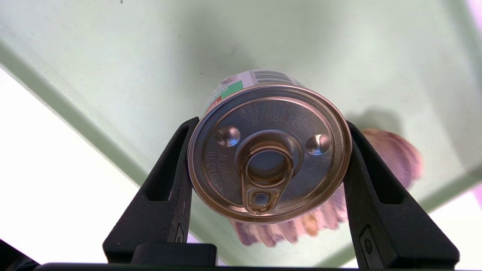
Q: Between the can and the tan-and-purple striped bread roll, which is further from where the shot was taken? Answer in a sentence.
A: I'd go with the tan-and-purple striped bread roll.
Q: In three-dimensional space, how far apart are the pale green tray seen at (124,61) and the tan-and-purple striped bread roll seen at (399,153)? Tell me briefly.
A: Estimated: 204 mm.
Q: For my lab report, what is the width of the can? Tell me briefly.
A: Approximately 65 mm.
